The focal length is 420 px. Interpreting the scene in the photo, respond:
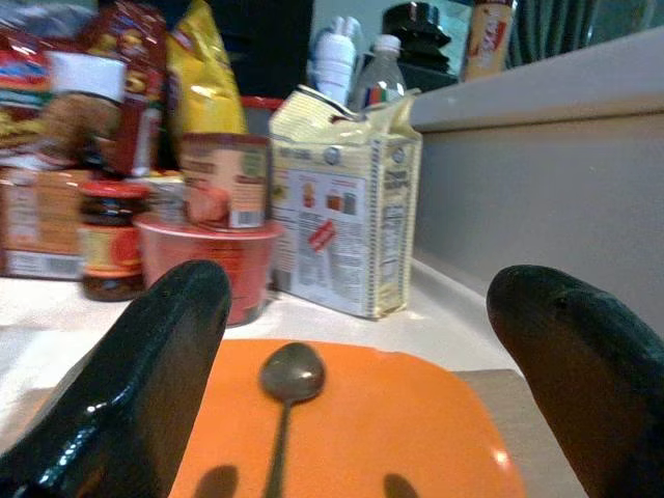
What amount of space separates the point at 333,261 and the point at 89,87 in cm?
27.0

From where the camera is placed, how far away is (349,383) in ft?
0.848

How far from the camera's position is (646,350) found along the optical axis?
0.206 ft

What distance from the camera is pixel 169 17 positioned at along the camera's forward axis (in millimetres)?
419

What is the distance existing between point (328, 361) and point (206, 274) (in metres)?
0.206

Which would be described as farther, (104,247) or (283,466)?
(104,247)

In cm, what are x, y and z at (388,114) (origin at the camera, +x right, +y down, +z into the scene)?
(5.1, -11.4, 37.0)

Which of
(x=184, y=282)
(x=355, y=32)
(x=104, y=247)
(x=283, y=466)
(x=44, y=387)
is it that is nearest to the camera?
(x=184, y=282)

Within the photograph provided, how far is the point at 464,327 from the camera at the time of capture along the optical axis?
1.295 ft

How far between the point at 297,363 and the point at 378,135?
7.96 inches

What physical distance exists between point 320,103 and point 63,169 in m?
0.261

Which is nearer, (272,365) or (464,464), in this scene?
(464,464)

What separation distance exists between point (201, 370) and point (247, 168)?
0.263m

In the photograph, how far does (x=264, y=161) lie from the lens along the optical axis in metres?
0.341

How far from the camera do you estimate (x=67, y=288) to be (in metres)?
0.394

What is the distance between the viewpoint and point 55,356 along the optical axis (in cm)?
27.4

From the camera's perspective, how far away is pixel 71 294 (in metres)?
0.385

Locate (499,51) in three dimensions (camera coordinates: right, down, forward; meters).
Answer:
(0.190, -0.217, 0.471)

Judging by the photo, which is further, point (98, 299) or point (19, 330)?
point (98, 299)

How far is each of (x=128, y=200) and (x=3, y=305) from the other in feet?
0.423

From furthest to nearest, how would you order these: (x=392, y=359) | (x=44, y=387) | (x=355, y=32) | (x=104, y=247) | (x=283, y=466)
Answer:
1. (x=355, y=32)
2. (x=104, y=247)
3. (x=392, y=359)
4. (x=44, y=387)
5. (x=283, y=466)

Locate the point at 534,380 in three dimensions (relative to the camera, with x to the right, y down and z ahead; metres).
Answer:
(0.043, 0.029, 0.087)

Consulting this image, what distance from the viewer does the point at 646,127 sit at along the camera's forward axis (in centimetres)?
25.0
